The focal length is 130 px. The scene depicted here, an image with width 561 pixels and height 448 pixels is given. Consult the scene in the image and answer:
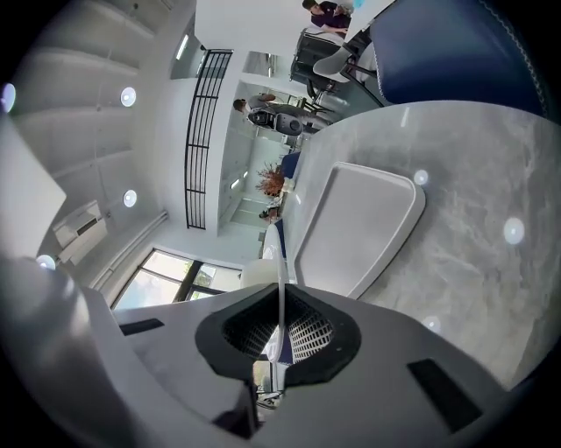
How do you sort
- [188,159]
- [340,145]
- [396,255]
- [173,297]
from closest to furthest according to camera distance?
[396,255]
[340,145]
[173,297]
[188,159]

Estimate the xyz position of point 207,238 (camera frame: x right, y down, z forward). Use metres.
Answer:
(-2.829, 0.685, 4.553)

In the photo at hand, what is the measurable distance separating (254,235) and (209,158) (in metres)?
3.35

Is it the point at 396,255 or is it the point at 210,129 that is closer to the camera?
the point at 396,255

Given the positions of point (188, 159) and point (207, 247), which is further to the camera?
point (207, 247)

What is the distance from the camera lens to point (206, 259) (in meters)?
3.94

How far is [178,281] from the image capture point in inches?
124.17

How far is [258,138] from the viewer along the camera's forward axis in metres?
5.39

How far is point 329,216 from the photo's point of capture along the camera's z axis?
0.35 m

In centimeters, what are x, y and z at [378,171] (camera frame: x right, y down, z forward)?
(16.4, -8.3, 19.1)

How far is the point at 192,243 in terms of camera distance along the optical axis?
4.13 meters

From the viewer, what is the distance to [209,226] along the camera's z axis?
4.78m

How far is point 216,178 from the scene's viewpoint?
153.73 inches

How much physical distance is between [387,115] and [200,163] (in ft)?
15.40

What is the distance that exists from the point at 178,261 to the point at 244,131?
17.098ft

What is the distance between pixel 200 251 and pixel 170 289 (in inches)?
60.21

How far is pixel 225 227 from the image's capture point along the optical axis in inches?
209.59

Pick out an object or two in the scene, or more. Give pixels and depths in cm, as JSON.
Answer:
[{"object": "tray", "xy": [354, 228], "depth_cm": 24.5}]
